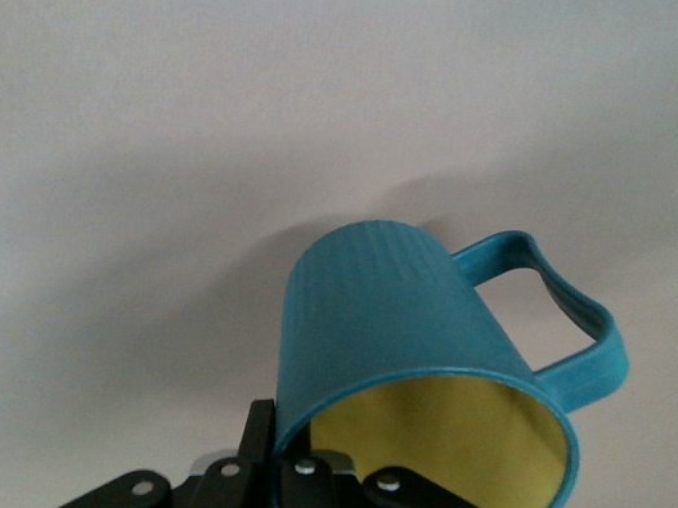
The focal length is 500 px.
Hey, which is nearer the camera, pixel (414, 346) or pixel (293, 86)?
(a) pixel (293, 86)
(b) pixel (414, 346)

b

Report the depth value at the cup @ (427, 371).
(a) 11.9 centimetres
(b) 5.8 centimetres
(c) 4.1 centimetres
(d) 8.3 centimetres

a

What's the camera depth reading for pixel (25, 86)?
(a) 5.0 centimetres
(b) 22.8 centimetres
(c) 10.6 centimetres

b

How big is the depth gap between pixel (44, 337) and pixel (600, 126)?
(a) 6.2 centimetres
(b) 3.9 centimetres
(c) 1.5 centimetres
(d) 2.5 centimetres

b

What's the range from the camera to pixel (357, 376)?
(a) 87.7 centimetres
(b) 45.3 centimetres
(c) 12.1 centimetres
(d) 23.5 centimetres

c

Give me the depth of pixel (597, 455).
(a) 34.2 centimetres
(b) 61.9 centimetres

a

